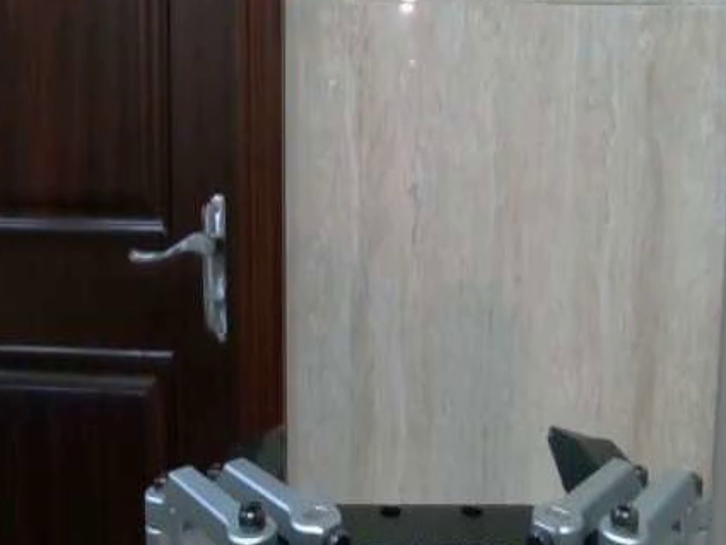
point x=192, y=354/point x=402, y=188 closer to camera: Point x=402, y=188
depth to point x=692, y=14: 582 mm
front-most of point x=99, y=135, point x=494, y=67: Point x=494, y=67
